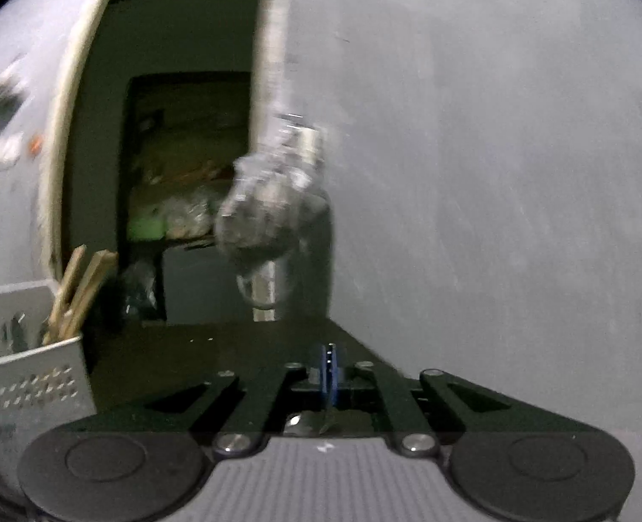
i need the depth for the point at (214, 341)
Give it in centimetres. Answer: 56.1 centimetres
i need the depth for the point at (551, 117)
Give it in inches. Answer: 8.1 inches
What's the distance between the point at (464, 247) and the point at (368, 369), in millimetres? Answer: 285 millimetres
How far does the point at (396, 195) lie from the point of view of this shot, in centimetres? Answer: 46.4 centimetres
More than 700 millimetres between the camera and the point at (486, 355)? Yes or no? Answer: no
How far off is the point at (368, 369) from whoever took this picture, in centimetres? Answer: 9.4 centimetres
